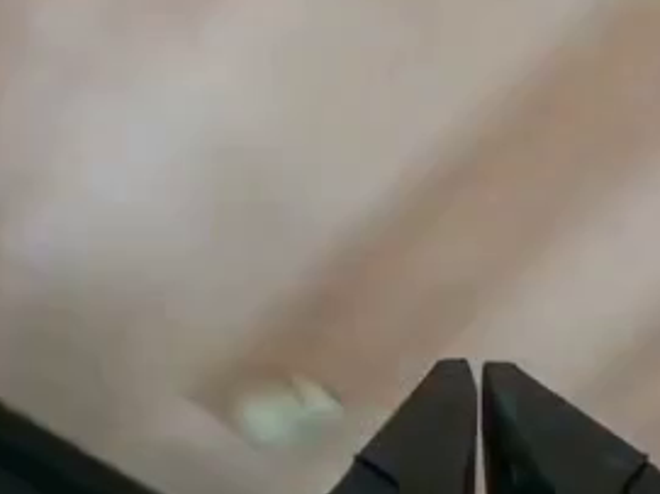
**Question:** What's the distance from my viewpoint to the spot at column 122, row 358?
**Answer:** Approximately 16.8 cm.

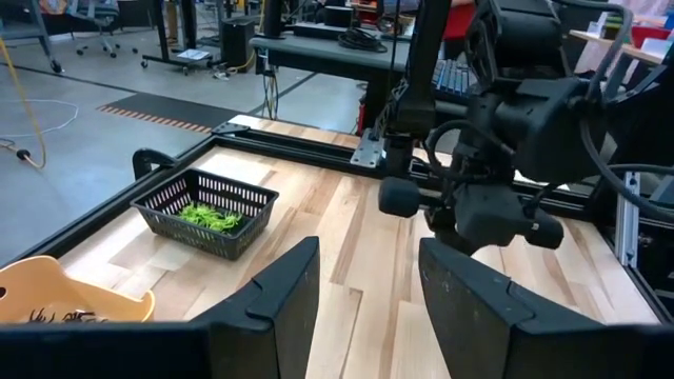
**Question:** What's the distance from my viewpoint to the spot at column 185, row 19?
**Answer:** Approximately 408.6 cm.

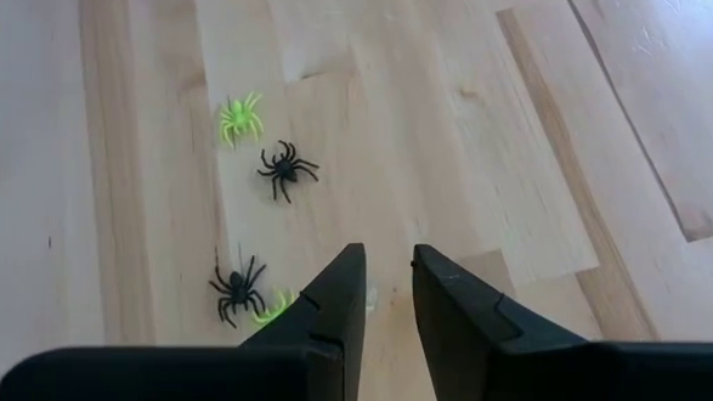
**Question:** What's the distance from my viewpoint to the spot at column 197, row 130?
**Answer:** Approximately 22.6 cm.

